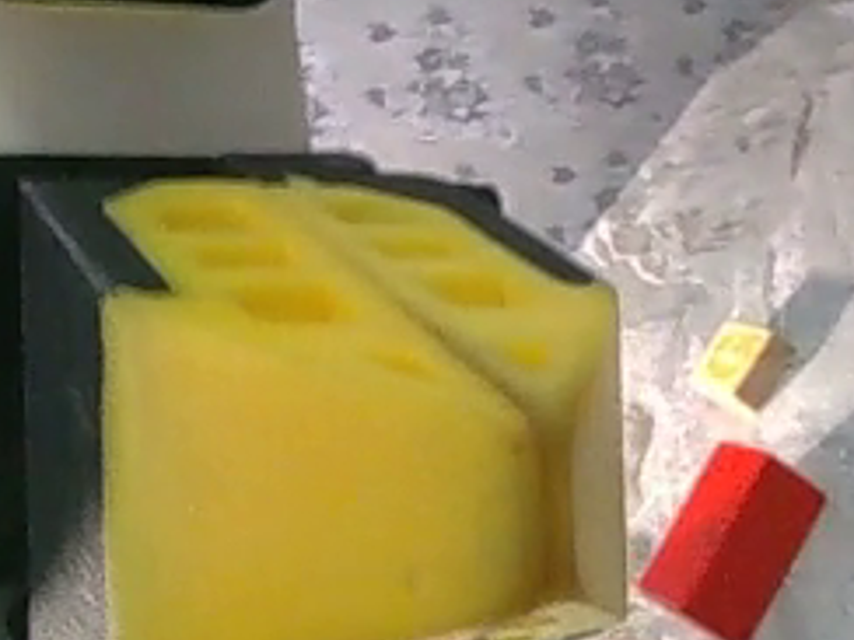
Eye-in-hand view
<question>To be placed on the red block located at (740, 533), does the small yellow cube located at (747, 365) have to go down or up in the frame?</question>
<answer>down</answer>
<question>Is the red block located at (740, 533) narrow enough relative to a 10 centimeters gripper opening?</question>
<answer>yes</answer>
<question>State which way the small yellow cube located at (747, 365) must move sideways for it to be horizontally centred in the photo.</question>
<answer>left</answer>
